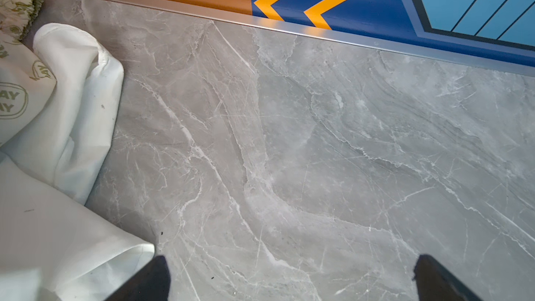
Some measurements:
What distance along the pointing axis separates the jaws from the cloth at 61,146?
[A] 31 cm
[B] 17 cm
B
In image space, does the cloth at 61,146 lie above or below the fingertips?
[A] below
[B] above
B
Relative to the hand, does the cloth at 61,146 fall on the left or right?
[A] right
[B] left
B
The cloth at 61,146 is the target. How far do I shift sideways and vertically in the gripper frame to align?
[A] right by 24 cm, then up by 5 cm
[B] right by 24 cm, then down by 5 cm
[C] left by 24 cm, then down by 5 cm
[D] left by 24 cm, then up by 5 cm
C
